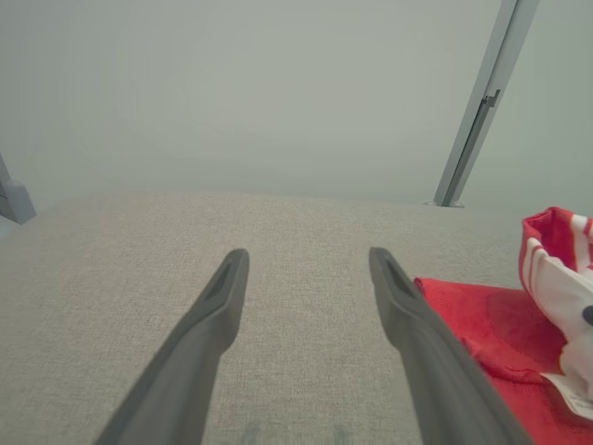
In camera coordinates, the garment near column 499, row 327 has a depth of 210 mm.
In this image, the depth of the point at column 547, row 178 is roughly 702 mm.
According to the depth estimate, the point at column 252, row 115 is 612 mm from the camera.
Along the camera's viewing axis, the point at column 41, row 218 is 339 mm out.
